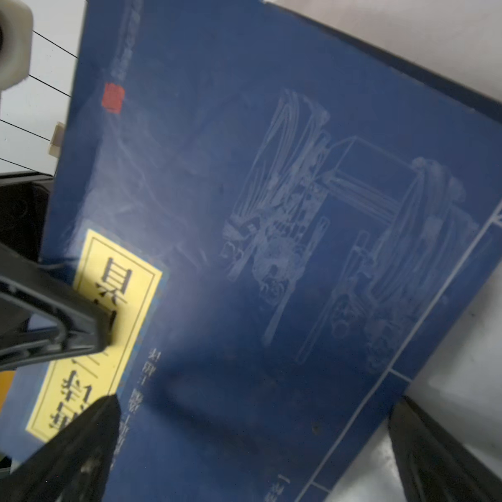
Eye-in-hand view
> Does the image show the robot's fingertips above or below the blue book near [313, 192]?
The robot's fingertips appear below the blue book near [313, 192] in the image.
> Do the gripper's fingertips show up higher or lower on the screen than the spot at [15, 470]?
In the photo, the gripper's fingertips appear higher than the spot at [15, 470].
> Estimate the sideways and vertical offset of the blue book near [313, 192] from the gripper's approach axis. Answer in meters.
The alignment correction needed for the blue book near [313, 192] in the gripper's own frame is 0.017 meters to the right and 0.065 meters up.
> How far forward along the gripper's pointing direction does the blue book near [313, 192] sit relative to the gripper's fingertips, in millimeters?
Around 18 millimeters to go.
